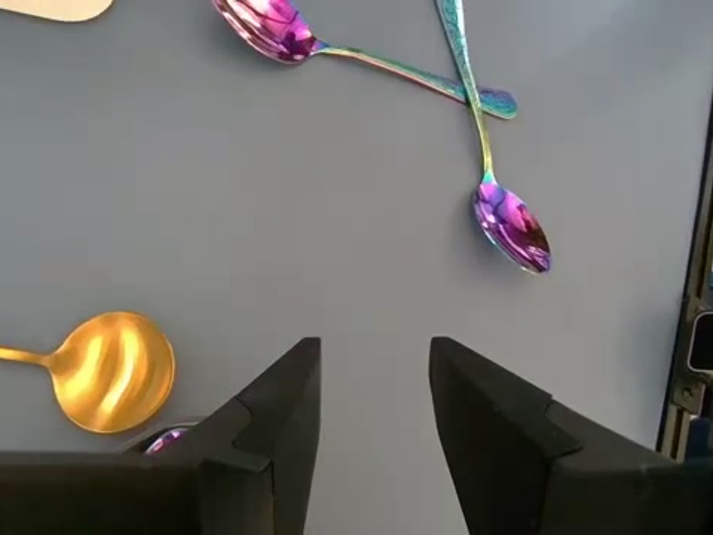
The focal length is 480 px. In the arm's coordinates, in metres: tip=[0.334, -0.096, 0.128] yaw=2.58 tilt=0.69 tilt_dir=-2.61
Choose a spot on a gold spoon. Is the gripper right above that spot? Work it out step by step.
Gold spoon: at (118, 369)
Spot straight below the gripper: (253, 377)
Offset right in the image ~ -0.060 m
Offset up in the image ~ 0.003 m
Image right, in the arm's axes = (cos(yaw), sin(yaw)) = (cos(2.58), sin(2.58)) = (-0.846, 0.533)
Image up, in the arm's axes = (-sin(yaw), cos(yaw)) = (-0.533, -0.846)
Move = offset right * image right + offset up * image up = -0.060 * (-0.846, 0.533) + 0.003 * (-0.533, -0.846) = (0.049, -0.035) m
New position = tip + move = (0.334, -0.096) + (0.049, -0.035) = (0.383, -0.131) m
Length of the move = sqrt(0.049**2 + (-0.035)**2) = 0.060 m
Lined up (within 0.02 m)? 0.060 >= 0.02, so no
